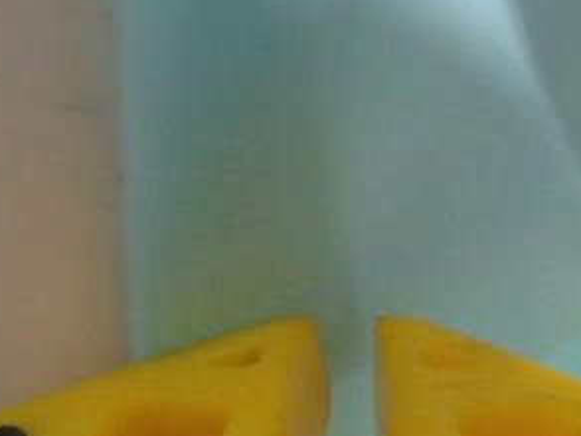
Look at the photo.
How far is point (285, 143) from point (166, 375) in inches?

1

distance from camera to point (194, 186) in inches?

3

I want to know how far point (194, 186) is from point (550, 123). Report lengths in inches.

2

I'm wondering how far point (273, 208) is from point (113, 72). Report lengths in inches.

1

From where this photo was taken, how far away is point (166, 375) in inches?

3

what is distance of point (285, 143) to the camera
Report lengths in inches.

3

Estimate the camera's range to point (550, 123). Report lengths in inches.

4

